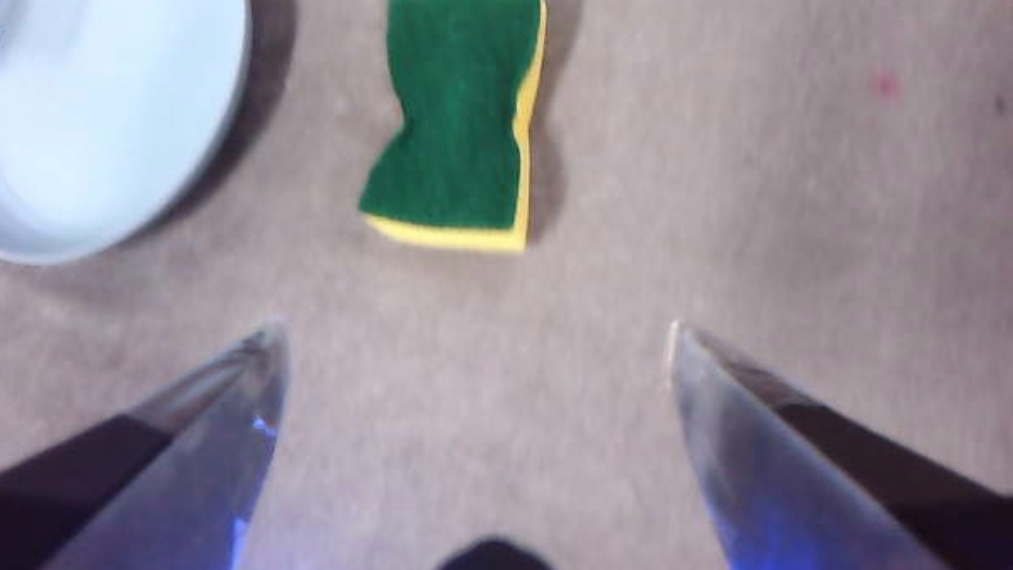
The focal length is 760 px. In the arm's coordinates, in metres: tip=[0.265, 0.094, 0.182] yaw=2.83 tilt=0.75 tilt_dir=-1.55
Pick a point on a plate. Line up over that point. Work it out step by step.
Plate: pixel (87, 62)
Spot straight below the gripper: (611, 406)
Offset right in the picture ≈ -0.266 m
Offset up in the picture ≈ 0.178 m
Picture right, in the arm's axes = (cos(yaw), sin(yaw)) = (cos(2.83), sin(2.83)) = (-0.952, 0.307)
Picture up, in the arm's axes = (-sin(yaw), cos(yaw)) = (-0.307, -0.952)
Move = offset right × picture right + offset up × picture up = -0.266 × (-0.952, 0.307) + 0.178 × (-0.307, -0.952) = (0.199, -0.251) m
Target = tip + move = (0.265, 0.094) + (0.199, -0.251) = (0.464, -0.157) m
Distance to move = √(0.199² + (-0.251)²) = 0.320 m
Lined up before moving (within 0.02 m)? 0.320 ≥ 0.02, so no
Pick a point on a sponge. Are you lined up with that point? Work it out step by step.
Sponge: pixel (452, 116)
Spot straight below the gripper: (611, 406)
Offset right in the picture ≈ -0.053 m
Offset up in the picture ≈ 0.109 m
Picture right, in the arm's axes = (cos(yaw), sin(yaw)) = (cos(2.83), sin(2.83)) = (-0.952, 0.307)
Picture up, in the arm's axes = (-sin(yaw), cos(yaw)) = (-0.307, -0.952)
Move = offset right × picture right + offset up × picture up = -0.053 × (-0.952, 0.307) + 0.109 × (-0.307, -0.952) = (0.017, -0.120) m
Target = tip + move = (0.265, 0.094) + (0.017, -0.120) = (0.282, -0.026) m
Distance to move = √(0.017² + (-0.120)²) = 0.121 m
Lined up (within 0.02 m)? 0.121 ≥ 0.02, so no
